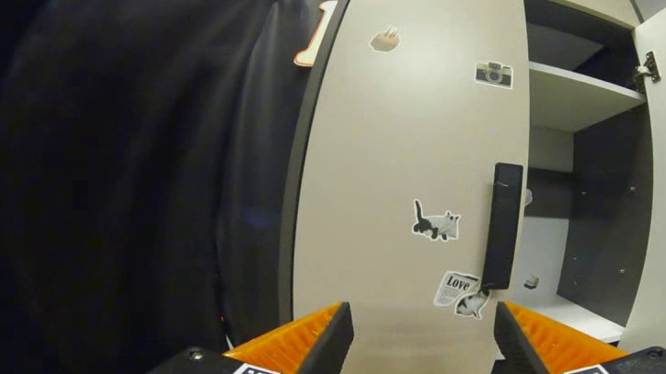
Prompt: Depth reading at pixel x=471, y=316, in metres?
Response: 0.276

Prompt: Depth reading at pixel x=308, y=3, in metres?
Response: 0.788

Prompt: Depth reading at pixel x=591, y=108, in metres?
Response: 0.354

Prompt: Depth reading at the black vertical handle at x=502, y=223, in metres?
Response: 0.240

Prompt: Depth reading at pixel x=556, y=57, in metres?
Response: 0.431

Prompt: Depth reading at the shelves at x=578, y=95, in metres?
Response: 0.329

